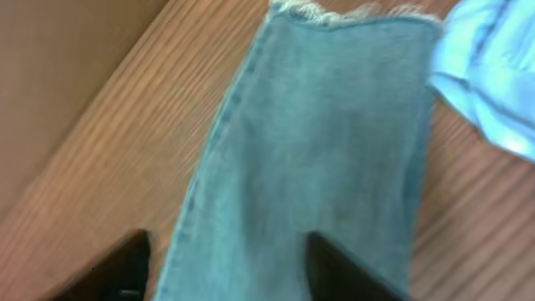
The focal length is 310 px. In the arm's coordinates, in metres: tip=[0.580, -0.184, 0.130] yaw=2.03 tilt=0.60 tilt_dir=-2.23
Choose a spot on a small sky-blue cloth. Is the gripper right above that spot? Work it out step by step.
Small sky-blue cloth: at (487, 68)
Going straight down, the gripper lands at: (281, 200)
Error right in the picture ≈ 0.120 m
Error up in the picture ≈ 0.080 m
Picture right, in the arm's axes = (cos(yaw), sin(yaw)) = (cos(2.03), sin(2.03)) = (-0.443, 0.896)
Picture up, in the arm's axes = (-sin(yaw), cos(yaw)) = (-0.896, -0.443)
Move = error right × picture right + error up × picture up = 0.120 × (-0.443, 0.896) + 0.080 × (-0.896, -0.443) = (-0.125, 0.072) m
New position = tip + move = (0.580, -0.184) + (-0.125, 0.072) = (0.455, -0.112) m
Length of the move = √((-0.125)² + 0.072²) = 0.144 m
Lined up (within 0.02 m)? 0.144 ≥ 0.02, so no
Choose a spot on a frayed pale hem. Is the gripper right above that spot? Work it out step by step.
Frayed pale hem: at (340, 20)
Going straight down, the gripper lands at: (281, 200)
Error right in the picture ≈ 0.045 m
Error up in the picture ≈ 0.130 m
Picture right, in the arm's axes = (cos(yaw), sin(yaw)) = (cos(2.03), sin(2.03)) = (-0.443, 0.896)
Picture up, in the arm's axes = (-sin(yaw), cos(yaw)) = (-0.896, -0.443)
Move = error right × picture right + error up × picture up = 0.045 × (-0.443, 0.896) + 0.130 × (-0.896, -0.443) = (-0.136, -0.017) m
New position = tip + move = (0.580, -0.184) + (-0.136, -0.017) = (0.444, -0.201) m
Length of the move = √((-0.136)² + (-0.017)²) = 0.137 m
Lined up (within 0.02 m)? 0.137 ≥ 0.02, so no
